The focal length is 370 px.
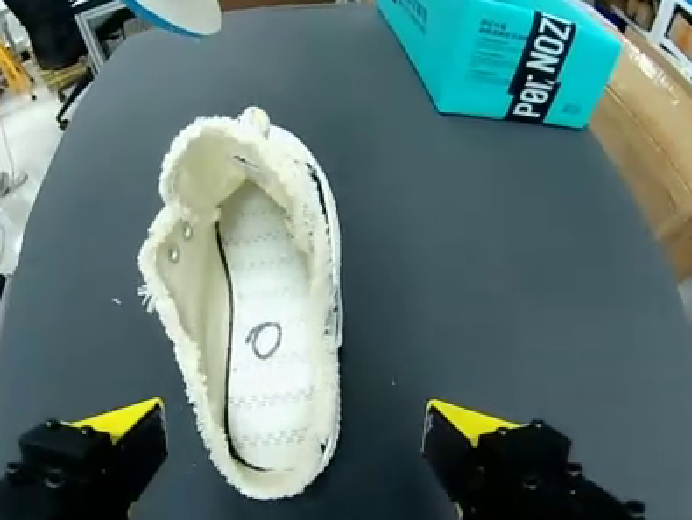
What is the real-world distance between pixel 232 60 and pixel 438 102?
276mm

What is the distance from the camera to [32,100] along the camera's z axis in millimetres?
1738

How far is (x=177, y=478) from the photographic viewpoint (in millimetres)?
185

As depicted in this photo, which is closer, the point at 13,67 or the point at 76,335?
the point at 76,335

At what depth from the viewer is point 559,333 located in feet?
0.844

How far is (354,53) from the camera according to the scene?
446mm

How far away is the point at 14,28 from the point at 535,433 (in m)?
3.453

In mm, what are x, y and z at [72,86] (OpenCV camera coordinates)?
(-1729, -1167, 1712)

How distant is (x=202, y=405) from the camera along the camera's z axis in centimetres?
16.4

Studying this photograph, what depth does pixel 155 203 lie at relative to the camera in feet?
0.959

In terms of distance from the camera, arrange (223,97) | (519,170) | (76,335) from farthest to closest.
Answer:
(223,97) → (519,170) → (76,335)

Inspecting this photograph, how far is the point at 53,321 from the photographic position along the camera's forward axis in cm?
22.7

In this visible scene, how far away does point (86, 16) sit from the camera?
33.06 inches

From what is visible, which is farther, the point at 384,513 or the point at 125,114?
the point at 125,114

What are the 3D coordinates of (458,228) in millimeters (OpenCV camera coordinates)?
(95, -26, 300)

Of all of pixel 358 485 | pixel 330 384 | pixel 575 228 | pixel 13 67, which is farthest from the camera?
pixel 13 67

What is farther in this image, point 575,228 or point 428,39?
point 428,39

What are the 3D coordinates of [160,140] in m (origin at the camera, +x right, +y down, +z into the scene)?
(-0.191, -0.127, 0.336)

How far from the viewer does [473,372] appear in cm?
23.8

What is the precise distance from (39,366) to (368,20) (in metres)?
0.643

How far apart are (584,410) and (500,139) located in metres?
0.285

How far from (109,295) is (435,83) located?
389 millimetres

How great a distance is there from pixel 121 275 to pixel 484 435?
27.8 centimetres
